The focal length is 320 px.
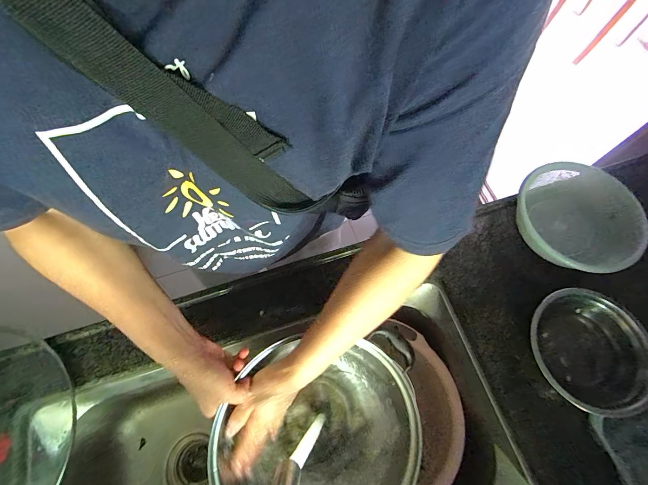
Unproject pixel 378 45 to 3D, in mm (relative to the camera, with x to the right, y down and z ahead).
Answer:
(25, -89, 142)

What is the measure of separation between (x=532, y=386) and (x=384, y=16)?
1.959ft

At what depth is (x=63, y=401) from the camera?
495mm

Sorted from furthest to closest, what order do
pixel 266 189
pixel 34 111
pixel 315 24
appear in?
1. pixel 266 189
2. pixel 34 111
3. pixel 315 24

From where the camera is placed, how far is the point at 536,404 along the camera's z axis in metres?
0.51

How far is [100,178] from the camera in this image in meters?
0.21

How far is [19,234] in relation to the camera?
31.8 cm

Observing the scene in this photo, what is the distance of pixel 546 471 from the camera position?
477 mm

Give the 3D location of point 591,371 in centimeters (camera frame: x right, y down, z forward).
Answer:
(43.3, 21.0, 51.7)

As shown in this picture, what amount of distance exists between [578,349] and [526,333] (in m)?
0.09

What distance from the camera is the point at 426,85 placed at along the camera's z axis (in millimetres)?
158

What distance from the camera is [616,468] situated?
46.9 cm

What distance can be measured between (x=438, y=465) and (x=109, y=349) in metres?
0.60

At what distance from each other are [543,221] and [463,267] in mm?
216

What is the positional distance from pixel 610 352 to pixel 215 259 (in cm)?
63.7

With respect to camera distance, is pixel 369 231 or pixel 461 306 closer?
pixel 461 306

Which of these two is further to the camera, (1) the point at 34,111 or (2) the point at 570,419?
(2) the point at 570,419

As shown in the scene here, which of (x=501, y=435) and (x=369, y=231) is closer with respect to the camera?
(x=501, y=435)

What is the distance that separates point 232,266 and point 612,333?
0.63 m

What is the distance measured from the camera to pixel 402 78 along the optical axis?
0.15 m

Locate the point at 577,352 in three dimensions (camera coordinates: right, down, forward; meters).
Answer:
(0.427, 0.186, 0.538)

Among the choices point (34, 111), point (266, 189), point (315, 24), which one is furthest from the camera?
point (266, 189)

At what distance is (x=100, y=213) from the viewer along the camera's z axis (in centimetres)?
23.5
